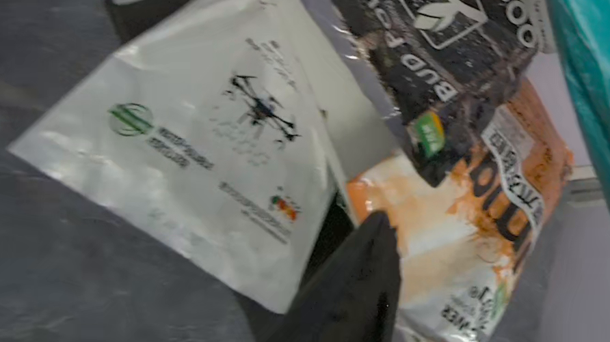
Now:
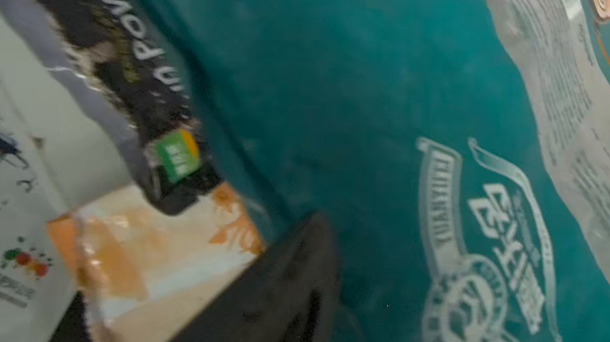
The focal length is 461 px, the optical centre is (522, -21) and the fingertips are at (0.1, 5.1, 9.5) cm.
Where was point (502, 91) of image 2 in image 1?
out of view
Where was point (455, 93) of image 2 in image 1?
out of view
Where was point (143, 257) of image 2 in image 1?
[405, 219]
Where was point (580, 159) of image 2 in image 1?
out of view
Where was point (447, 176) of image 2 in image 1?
out of view
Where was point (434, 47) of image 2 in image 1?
out of view
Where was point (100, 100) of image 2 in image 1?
[374, 83]
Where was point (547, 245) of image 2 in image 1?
out of view
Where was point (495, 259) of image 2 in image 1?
out of view
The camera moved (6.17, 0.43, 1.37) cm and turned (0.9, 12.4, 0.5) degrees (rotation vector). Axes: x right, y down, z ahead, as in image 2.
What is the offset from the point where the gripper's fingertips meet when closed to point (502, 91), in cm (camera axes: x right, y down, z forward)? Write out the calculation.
Same point in image 1: out of view, so can't triangulate
Depth ≈ 14.9 cm
Right of the camera ≈ -0.6 cm
Down from the camera ≈ 3.4 cm
Offset = (right, down, depth) − fingertips = (-0.6, 3.4, 14.9) − (0.1, 5.1, 9.5) = (-0.7, -1.7, 5.4) cm
If I closed now, would that point be between the fingertips? no
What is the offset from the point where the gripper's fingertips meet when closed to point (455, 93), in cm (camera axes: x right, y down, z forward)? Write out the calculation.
Same point in image 1: out of view, so can't triangulate
Depth ≈ 13.4 cm
Right of the camera ≈ -2.0 cm
Down from the camera ≈ 3.1 cm
Offset = (right, down, depth) − fingertips = (-2.0, 3.1, 13.4) − (0.1, 5.1, 9.5) = (-2.1, -2.0, 3.9) cm
If I closed now, would that point be between the fingertips? no
